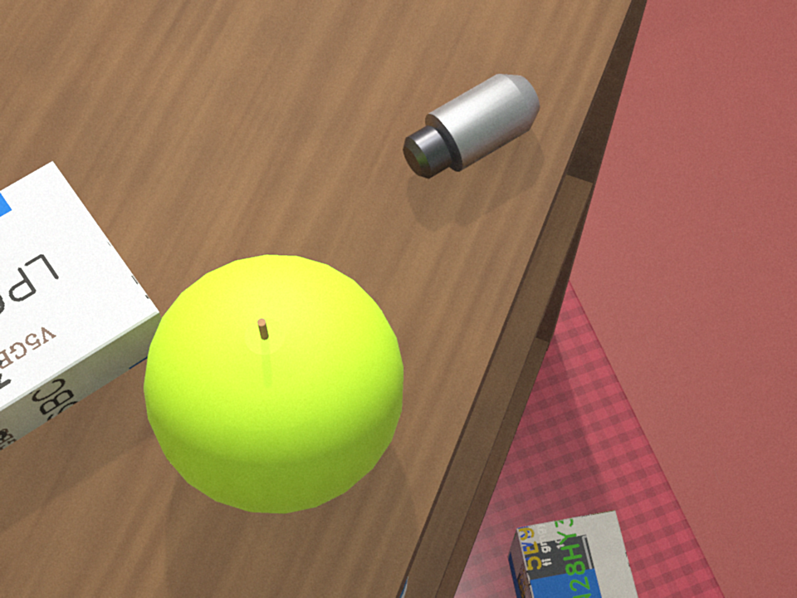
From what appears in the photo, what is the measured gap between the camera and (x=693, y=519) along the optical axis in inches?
63.03

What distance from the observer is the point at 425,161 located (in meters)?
0.466

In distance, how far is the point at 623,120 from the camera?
184.7 cm

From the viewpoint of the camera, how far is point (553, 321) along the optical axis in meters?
0.931

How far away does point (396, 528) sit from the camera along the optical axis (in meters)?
0.427

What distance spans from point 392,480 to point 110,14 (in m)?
0.222

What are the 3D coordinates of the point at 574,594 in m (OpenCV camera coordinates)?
(0.112, 0.188, 0.824)

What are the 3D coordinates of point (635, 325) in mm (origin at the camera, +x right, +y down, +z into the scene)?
(313, 35, 1712)

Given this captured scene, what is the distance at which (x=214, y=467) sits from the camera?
0.378m

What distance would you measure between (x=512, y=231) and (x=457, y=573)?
0.469 meters

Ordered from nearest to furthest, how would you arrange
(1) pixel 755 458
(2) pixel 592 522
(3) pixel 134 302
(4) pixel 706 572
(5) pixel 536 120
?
(3) pixel 134 302, (5) pixel 536 120, (2) pixel 592 522, (4) pixel 706 572, (1) pixel 755 458

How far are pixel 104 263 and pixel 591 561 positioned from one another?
489 mm

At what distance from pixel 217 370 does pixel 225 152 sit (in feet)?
0.455

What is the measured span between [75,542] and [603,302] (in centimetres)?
135.7

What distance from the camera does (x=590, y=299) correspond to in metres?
1.728

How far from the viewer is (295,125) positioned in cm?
49.3

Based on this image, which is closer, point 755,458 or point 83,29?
point 83,29

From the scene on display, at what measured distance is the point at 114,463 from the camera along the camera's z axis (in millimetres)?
436

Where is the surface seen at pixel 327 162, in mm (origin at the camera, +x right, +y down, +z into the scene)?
(-27, -51, 486)

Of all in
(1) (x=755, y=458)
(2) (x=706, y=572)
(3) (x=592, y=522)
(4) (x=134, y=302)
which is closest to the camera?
(4) (x=134, y=302)

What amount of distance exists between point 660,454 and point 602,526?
2.687 feet

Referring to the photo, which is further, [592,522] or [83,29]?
[592,522]
